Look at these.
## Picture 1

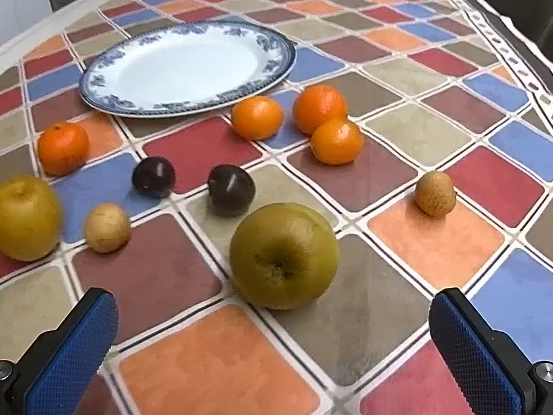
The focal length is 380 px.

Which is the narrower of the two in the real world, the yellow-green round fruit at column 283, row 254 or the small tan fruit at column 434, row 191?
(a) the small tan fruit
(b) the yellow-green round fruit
(a)
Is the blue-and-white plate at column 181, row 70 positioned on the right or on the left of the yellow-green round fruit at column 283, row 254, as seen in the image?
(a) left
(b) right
(a)
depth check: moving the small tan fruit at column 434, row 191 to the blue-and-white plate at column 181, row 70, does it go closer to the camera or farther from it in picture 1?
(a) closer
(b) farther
(b)
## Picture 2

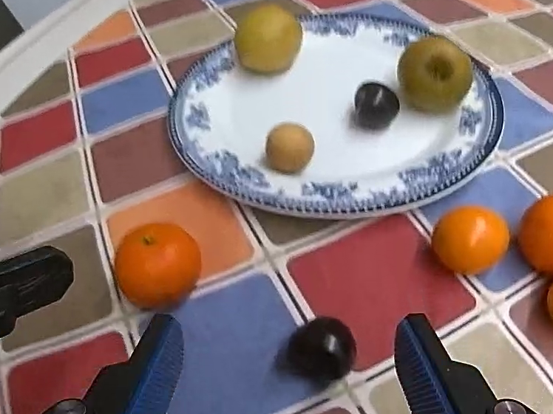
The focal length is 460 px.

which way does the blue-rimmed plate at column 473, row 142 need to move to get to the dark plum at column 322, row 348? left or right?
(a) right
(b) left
(b)
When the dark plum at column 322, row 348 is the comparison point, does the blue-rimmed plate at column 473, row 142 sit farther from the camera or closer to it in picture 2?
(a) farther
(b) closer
(a)
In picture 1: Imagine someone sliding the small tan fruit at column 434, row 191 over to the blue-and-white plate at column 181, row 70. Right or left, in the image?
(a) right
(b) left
(b)
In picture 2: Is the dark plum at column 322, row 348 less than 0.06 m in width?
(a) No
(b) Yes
(b)
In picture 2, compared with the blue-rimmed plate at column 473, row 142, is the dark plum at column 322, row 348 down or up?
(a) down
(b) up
(a)
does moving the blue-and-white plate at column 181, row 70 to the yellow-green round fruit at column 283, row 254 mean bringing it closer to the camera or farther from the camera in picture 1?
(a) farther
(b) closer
(b)
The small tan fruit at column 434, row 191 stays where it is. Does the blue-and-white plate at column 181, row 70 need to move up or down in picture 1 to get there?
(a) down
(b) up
(a)
